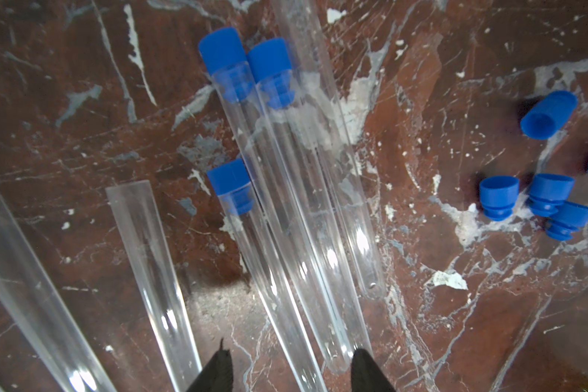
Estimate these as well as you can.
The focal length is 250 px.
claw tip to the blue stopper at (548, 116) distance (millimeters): 162
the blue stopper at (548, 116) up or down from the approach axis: up
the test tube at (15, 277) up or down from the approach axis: up
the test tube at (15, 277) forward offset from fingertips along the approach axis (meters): 0.021
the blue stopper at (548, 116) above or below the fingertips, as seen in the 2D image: above
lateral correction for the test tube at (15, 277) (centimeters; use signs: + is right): -11.6
